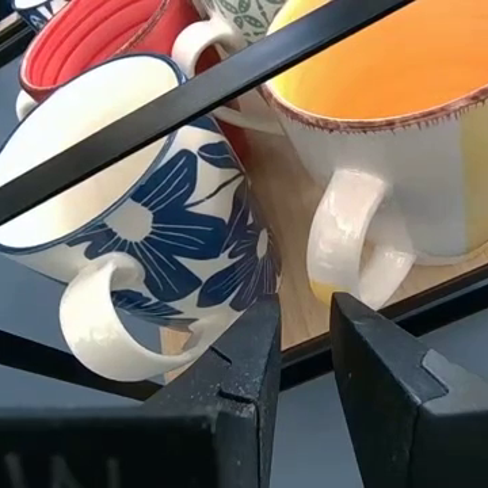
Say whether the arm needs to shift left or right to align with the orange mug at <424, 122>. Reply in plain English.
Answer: To grasp the orange mug at <424, 122>, the jaws have to slide right.
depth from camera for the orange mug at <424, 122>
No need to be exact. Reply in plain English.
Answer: The depth of the orange mug at <424, 122> is 13 centimetres.
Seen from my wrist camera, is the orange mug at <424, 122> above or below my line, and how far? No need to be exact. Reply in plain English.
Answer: Measured in the wrist cam image, the orange mug at <424, 122>'s vertical distance from the end effector's aim line is 4 centimetres up.
